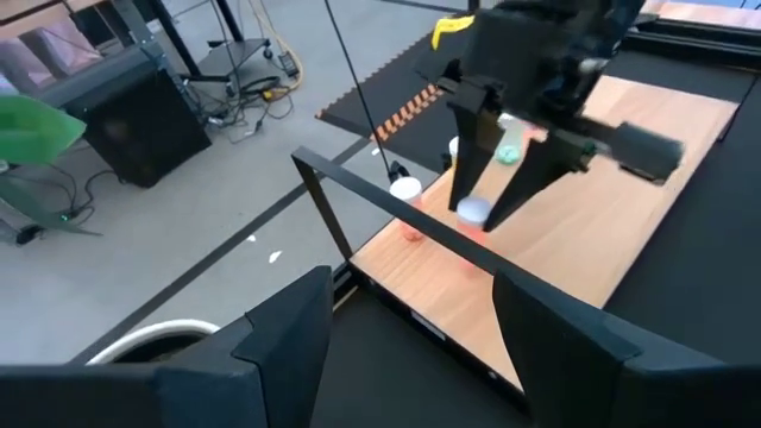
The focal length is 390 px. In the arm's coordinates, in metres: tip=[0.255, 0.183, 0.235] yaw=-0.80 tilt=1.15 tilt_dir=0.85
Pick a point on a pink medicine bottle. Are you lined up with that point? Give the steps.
Pink medicine bottle: pixel (478, 220)
Where the gripper would land if lowered straight down: below the image
Gap right in the image ~ 0.038 m
Gap up in the image ~ 0.129 m
Image right, in the arm's axes = (cos(yaw), sin(yaw)) = (cos(-0.80), sin(-0.80)) = (0.697, -0.717)
Image up, in the arm's axes = (-sin(yaw), cos(yaw)) = (0.717, 0.697)
Move = gap right * image right + gap up * image up = 0.038 * (0.697, -0.717) + 0.129 * (0.717, 0.697) = (0.119, 0.063) m
Goal = tip + move = (0.255, 0.183) + (0.119, 0.063) = (0.374, 0.246) m
Length of the move = sqrt(0.119**2 + 0.063**2) = 0.135 m
Lined up (within 0.02 m)? 0.135 >= 0.02, so no
